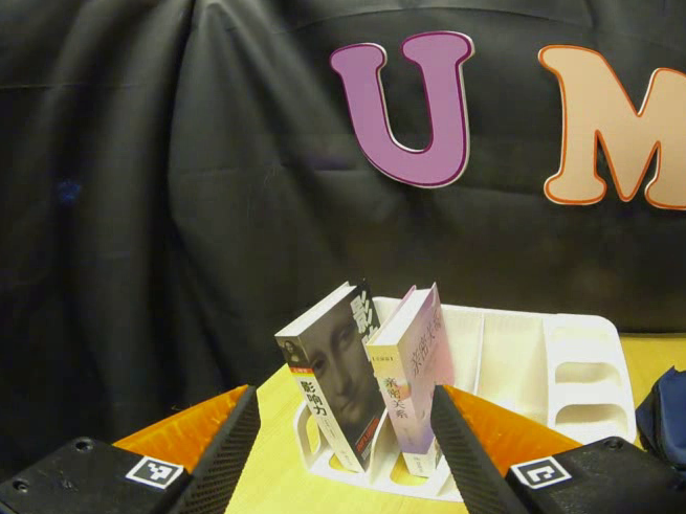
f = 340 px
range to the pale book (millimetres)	288
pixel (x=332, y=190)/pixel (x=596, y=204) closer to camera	pixel (x=596, y=204)
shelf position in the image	(x=515, y=358)
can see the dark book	yes
